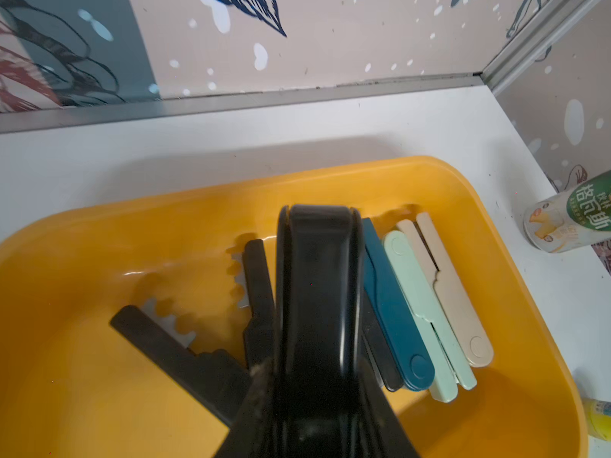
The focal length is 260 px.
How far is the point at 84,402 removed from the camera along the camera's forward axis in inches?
6.74

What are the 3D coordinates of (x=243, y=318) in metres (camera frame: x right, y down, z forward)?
(-0.049, 0.067, 0.211)

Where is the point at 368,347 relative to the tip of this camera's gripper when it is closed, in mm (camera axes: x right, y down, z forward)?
(47, 40, 110)

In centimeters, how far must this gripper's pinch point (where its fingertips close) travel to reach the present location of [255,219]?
13.5

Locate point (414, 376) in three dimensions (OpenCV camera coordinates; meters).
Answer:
(0.088, 0.111, 0.205)

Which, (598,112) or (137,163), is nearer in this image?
(137,163)

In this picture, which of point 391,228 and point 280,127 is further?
point 280,127

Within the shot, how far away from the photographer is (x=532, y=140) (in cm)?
45.5

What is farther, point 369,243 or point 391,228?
point 391,228

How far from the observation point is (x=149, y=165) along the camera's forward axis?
0.24 metres

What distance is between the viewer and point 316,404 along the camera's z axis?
0.07m

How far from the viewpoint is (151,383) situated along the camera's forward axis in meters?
0.18

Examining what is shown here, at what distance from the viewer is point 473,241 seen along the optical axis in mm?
240

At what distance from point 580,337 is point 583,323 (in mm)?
21

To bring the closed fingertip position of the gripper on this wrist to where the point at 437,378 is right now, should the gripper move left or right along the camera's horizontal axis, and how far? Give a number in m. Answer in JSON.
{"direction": "right", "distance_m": 0.110}

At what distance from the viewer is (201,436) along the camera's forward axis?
18.3cm

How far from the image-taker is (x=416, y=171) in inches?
9.32

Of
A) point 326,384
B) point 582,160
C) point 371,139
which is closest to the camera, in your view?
point 326,384

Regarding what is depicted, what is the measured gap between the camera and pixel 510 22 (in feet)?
1.27

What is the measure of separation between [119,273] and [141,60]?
19.4cm

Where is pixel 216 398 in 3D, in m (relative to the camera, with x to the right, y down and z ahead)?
(-0.057, 0.102, 0.169)

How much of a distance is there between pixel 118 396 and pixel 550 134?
0.66 metres

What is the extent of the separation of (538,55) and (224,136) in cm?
53.6

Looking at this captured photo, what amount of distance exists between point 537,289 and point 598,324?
0.318ft

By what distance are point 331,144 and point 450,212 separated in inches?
5.81

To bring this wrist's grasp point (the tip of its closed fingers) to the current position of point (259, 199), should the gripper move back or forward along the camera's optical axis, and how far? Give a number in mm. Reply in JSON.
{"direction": "forward", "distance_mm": 93}

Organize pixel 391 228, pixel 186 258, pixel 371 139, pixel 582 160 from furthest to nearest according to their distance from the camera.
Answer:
pixel 582 160 → pixel 371 139 → pixel 391 228 → pixel 186 258
